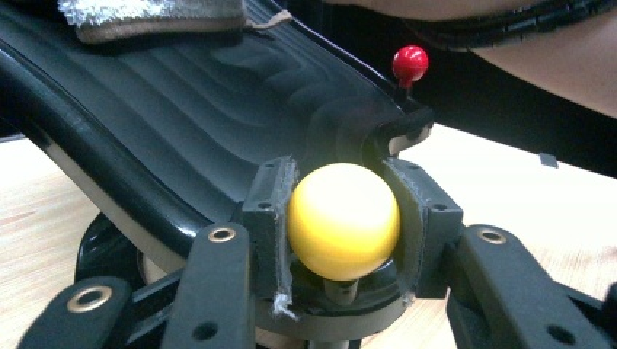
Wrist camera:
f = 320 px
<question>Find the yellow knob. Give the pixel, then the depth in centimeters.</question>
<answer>(344, 220), 8 cm</answer>
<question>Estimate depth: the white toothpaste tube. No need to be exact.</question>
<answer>This photo doesn't show any white toothpaste tube.</answer>
